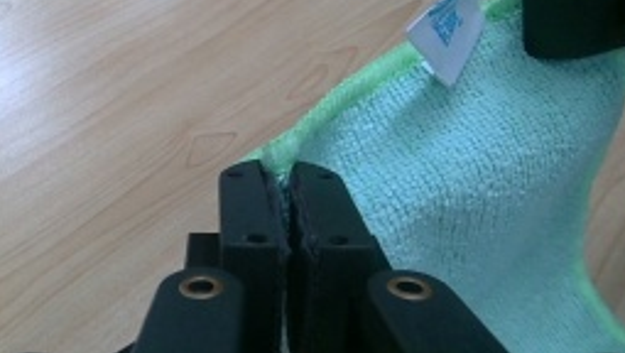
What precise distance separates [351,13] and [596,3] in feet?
0.73

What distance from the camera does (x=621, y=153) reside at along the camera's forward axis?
0.28 m

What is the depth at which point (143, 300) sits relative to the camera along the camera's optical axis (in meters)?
0.19

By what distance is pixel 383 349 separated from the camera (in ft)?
0.22

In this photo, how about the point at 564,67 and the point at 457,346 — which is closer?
the point at 457,346

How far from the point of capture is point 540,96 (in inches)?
5.03

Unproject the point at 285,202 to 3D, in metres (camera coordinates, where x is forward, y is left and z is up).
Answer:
(0.102, 0.005, -0.005)

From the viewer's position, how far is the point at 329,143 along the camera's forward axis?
108mm

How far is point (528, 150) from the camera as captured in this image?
0.402ft

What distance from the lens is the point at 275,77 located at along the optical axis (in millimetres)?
288

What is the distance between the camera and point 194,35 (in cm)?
30.2

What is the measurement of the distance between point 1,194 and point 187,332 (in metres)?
0.19

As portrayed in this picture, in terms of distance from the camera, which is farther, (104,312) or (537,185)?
(104,312)

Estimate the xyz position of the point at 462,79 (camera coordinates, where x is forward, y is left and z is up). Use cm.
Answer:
(12.3, -3.2, 2.1)

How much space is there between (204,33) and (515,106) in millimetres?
220

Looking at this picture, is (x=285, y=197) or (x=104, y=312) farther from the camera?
(x=104, y=312)

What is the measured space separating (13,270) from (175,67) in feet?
0.45
